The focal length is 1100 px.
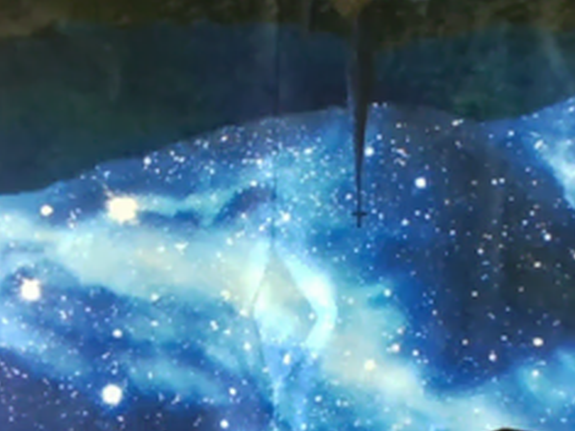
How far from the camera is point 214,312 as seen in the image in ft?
1.468

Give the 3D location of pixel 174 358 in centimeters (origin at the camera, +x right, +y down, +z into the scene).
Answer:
(-4.5, 5.7, 44.9)

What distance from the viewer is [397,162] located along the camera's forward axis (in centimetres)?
44.2

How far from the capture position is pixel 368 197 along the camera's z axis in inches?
17.45

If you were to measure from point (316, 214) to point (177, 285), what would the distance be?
6.3 cm

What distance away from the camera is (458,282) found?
1.455 feet

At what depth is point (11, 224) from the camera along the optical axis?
449 mm

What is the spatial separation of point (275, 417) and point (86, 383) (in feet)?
0.251

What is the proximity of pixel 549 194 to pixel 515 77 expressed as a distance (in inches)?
1.94

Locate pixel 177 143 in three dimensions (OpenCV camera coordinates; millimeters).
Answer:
(-44, -29, 445)

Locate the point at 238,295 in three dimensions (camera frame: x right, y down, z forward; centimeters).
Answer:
(-2.0, 3.2, 44.7)

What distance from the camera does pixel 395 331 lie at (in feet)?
1.461

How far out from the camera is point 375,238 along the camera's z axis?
44.4 centimetres

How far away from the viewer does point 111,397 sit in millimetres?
450

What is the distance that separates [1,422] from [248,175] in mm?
139

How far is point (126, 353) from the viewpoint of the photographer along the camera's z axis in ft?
1.474

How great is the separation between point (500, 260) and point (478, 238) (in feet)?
0.041

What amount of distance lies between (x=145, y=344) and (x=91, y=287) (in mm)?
31
